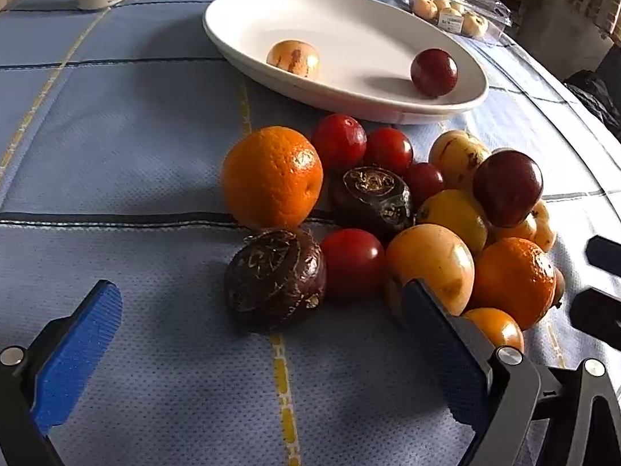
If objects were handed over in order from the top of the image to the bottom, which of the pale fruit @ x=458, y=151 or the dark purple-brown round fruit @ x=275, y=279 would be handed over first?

The pale fruit

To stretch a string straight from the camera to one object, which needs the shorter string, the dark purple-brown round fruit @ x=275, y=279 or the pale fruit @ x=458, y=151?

The dark purple-brown round fruit

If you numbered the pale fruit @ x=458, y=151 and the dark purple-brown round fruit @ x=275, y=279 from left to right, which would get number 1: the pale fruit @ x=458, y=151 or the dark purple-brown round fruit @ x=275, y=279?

The dark purple-brown round fruit

